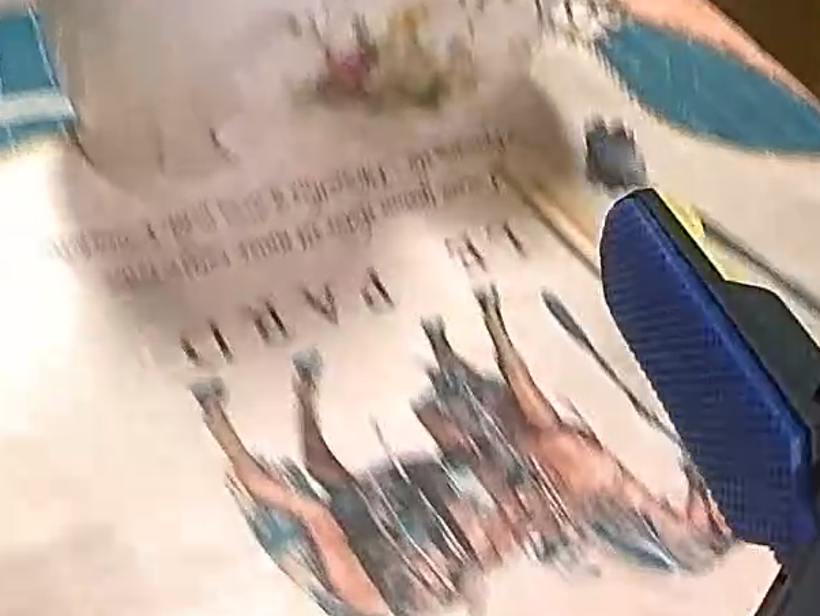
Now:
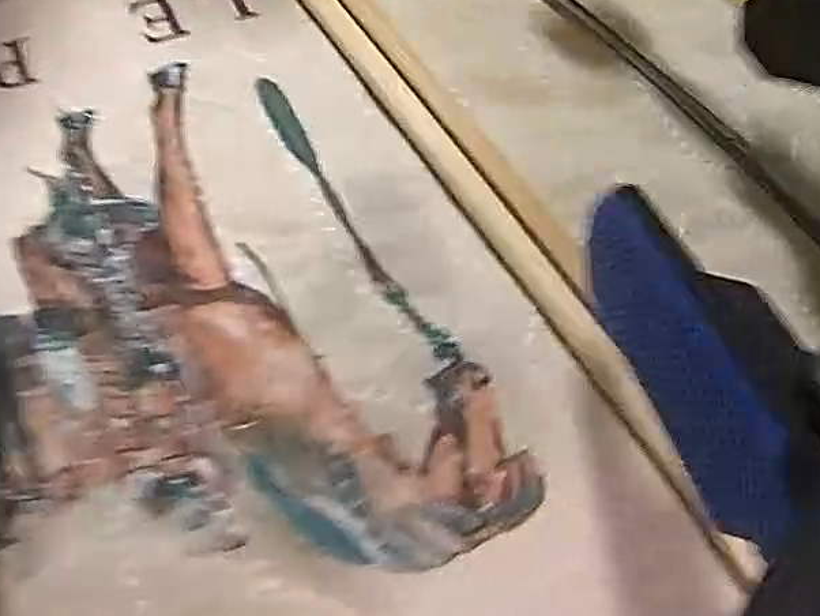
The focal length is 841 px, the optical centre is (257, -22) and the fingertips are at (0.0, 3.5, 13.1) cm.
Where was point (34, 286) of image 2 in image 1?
[437, 437]
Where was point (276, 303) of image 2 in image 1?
[588, 431]
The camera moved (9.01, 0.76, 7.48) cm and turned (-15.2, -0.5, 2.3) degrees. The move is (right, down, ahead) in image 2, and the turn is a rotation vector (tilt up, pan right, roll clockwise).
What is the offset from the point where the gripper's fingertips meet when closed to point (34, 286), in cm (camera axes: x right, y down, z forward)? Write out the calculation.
Match in image 1: (437, 437)
Lens distortion: too large to triangulate
Depth by eye ≈ 13.6 cm
Right of the camera ≈ -3.9 cm
Down from the camera ≈ 5.4 cm
Offset = (right, down, depth) - fingertips = (-3.9, 5.4, 13.6) - (0.0, 3.5, 13.1) = (-3.9, 1.9, 0.5) cm
Between the fingers? no
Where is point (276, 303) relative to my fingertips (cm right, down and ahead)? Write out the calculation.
Match in image 1: (588, 431)
Lens distortion: too large to triangulate
Depth by eye ≈ 13.7 cm
Right of the camera ≈ 0.3 cm
Down from the camera ≈ 5.6 cm
Offset = (right, down, depth) - fingertips = (0.3, 5.6, 13.7) - (0.0, 3.5, 13.1) = (0.3, 2.1, 0.6) cm
Between the fingers? no
